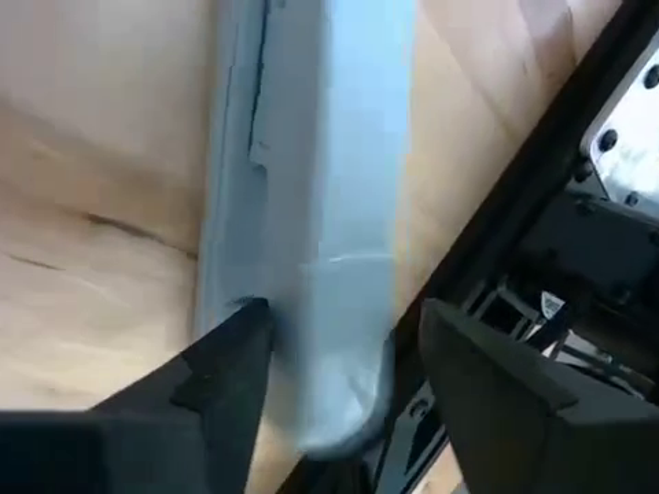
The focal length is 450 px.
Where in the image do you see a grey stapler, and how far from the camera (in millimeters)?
(312, 206), 91 millimeters

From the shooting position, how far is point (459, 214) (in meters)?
0.19

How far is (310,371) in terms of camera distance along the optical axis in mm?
99

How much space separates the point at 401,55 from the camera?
93 mm

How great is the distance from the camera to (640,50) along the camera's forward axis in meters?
0.17

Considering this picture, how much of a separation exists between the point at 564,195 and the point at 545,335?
5.9 cm

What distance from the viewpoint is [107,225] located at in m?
0.11

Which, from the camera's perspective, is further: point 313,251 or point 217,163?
point 217,163

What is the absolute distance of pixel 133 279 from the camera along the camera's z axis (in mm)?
120

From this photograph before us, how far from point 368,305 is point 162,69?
73 millimetres

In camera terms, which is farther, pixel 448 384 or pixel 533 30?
pixel 533 30

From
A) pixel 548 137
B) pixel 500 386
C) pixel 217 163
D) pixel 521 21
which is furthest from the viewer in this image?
pixel 548 137

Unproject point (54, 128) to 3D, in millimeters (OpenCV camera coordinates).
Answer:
(-60, -26, 95)

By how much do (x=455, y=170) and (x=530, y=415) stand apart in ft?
0.40

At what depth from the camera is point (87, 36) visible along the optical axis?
0.297ft

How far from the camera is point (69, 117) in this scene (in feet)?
0.31

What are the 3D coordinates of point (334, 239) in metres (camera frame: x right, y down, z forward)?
(0.001, -0.002, 0.094)

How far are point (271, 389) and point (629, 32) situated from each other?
0.19 meters
